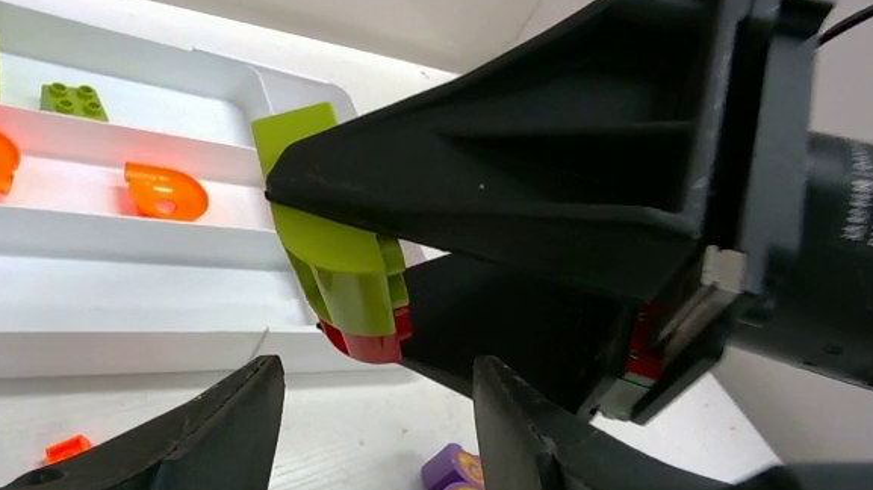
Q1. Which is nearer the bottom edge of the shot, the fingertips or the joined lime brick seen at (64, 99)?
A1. The fingertips

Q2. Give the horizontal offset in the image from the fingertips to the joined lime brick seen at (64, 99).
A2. Left: 8.1 inches

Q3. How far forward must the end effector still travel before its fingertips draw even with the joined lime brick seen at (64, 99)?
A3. 9.7 inches

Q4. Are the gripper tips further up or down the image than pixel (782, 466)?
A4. Up

